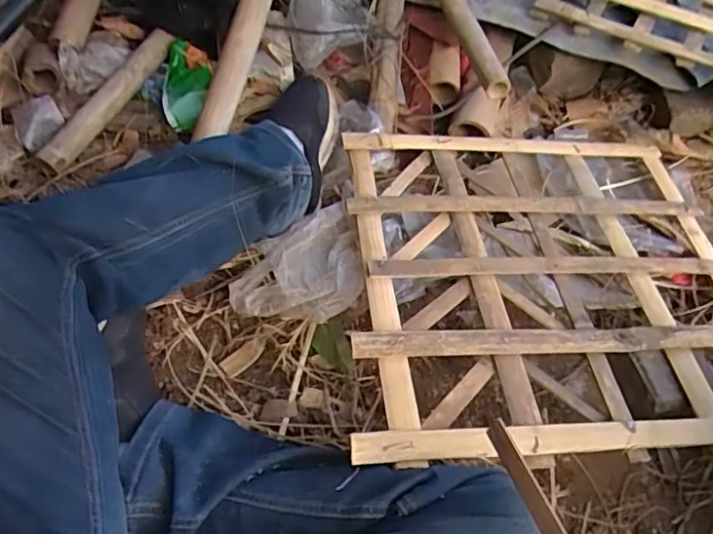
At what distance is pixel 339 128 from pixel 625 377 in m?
0.57

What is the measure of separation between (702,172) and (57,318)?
3.388 ft

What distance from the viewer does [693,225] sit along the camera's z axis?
881mm

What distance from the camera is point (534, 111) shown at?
3.734 feet

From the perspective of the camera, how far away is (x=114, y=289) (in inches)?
24.06

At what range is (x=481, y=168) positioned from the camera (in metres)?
1.02

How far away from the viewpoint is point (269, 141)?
2.645ft

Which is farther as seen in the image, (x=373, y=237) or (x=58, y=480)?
(x=373, y=237)

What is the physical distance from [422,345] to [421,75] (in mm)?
591

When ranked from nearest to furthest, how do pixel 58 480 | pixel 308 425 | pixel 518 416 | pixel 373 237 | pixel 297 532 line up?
1. pixel 58 480
2. pixel 297 532
3. pixel 518 416
4. pixel 308 425
5. pixel 373 237

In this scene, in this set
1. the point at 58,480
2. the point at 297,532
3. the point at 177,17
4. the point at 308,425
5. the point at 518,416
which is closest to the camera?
the point at 58,480

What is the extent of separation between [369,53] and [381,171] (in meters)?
0.27

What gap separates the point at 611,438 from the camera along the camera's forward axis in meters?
0.60

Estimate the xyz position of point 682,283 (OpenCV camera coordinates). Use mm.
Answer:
(467, 23, 836)

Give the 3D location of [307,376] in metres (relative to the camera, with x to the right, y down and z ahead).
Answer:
(-0.058, 0.132, 0.717)

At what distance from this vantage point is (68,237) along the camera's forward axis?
564 mm

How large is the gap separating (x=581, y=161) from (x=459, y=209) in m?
0.29

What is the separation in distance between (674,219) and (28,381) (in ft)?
2.81

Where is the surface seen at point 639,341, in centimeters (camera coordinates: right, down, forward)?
(33.5, 8.8, 69.3)

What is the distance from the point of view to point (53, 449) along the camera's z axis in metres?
0.48

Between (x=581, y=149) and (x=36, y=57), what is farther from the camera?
(x=581, y=149)

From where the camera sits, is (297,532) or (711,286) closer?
(297,532)

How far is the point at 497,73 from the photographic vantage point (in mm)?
937
